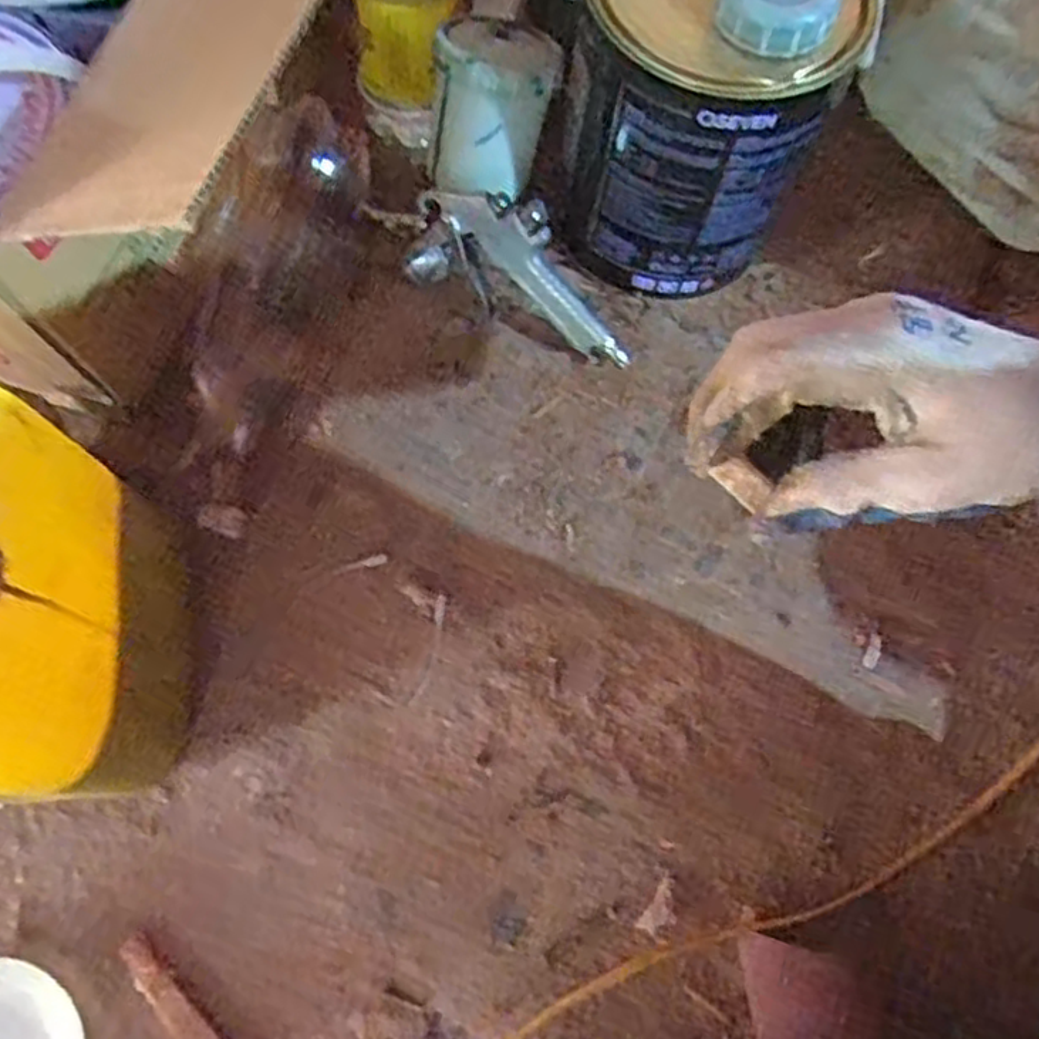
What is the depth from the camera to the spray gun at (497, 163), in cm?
63.5
